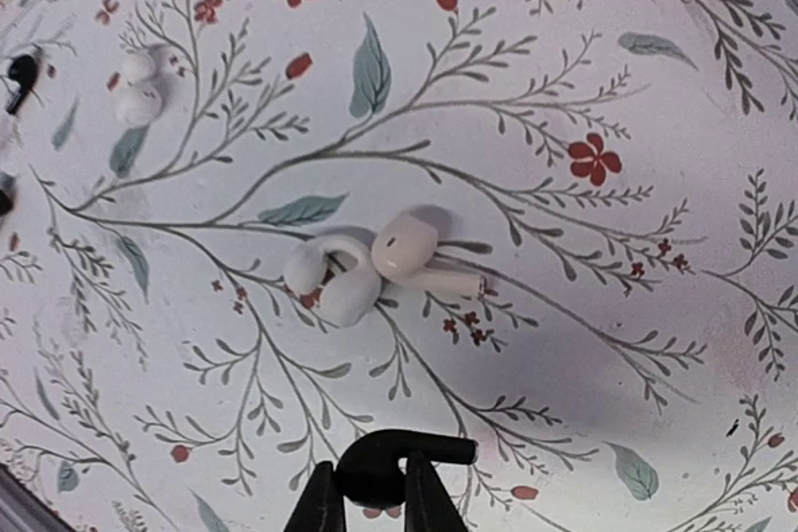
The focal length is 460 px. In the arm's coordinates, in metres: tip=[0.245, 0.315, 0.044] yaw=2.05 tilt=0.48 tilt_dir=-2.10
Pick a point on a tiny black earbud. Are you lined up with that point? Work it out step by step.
Tiny black earbud: pixel (23, 70)
Going straight down, the gripper lands at: (407, 414)
Error right in the picture ≈ -0.176 m
Error up in the picture ≈ 0.134 m
Picture right, in the arm's axes = (cos(yaw), sin(yaw)) = (cos(2.05), sin(2.05)) = (-0.461, 0.887)
Picture up, in the arm's axes = (-sin(yaw), cos(yaw)) = (-0.887, -0.461)
Move = error right × picture right + error up × picture up = -0.176 × (-0.461, 0.887) + 0.134 × (-0.887, -0.461) = (-0.038, -0.218) m
Target = tip + move = (0.245, 0.315) + (-0.038, -0.218) = (0.207, 0.097) m
Length of the move = √((-0.038)² + (-0.218)²) = 0.221 m
Lined up (within 0.02 m)? 0.221 ≥ 0.02, so no
